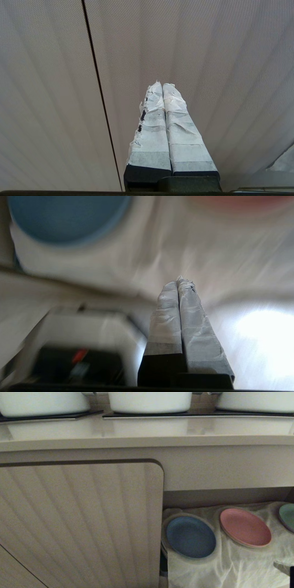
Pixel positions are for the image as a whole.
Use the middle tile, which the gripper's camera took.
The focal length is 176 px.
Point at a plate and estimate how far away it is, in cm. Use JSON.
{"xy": [67, 217], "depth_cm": 28.1}
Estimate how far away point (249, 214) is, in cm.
21.7
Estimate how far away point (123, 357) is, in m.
0.479
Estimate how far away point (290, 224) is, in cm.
22.2
